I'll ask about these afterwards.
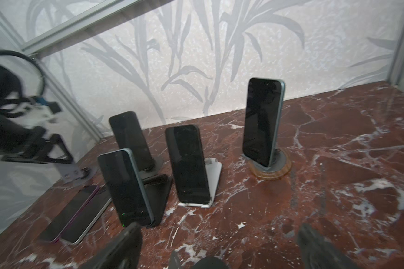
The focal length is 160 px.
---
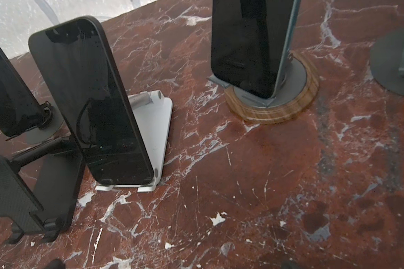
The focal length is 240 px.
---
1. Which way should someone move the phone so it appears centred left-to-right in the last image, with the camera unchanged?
Right
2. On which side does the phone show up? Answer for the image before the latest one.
Right
